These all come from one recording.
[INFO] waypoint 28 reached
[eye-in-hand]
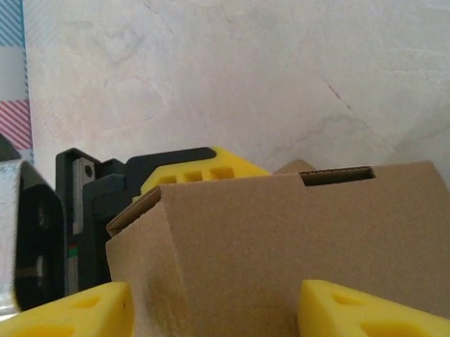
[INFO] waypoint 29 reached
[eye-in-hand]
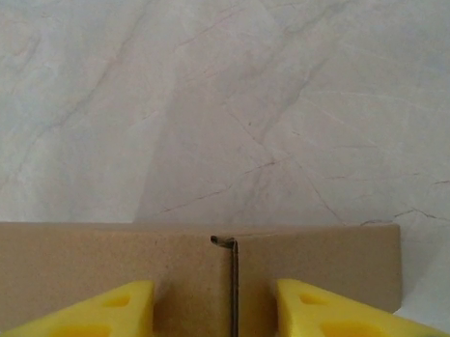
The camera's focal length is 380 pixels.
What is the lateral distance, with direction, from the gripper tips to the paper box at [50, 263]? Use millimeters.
The left/right displacement of the paper box at [50, 263] relative to the tool tip is 56 mm to the left.
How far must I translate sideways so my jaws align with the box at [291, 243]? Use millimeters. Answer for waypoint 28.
The lateral shift required before the jaws line up with the box at [291, 243] is 20 mm to the right.
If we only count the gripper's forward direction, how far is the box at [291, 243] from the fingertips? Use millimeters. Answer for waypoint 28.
Measured along the approach axis, the fingertips are short of the box at [291, 243] by 11 mm.
